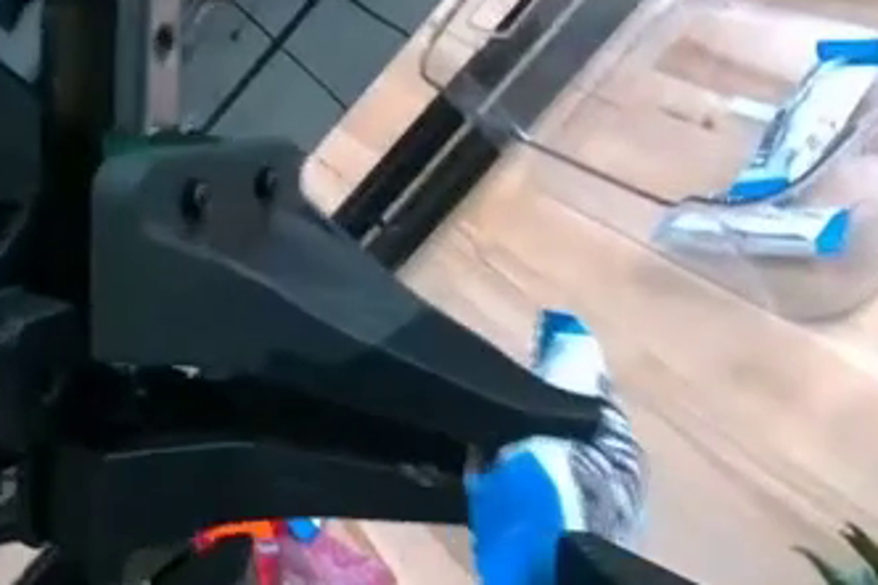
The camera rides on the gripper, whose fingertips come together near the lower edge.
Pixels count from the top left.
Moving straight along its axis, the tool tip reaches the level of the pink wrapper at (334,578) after 33.4 centimetres.
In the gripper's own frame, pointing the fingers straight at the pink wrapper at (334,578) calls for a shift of 1.2 centimetres left and 20.2 centimetres down.
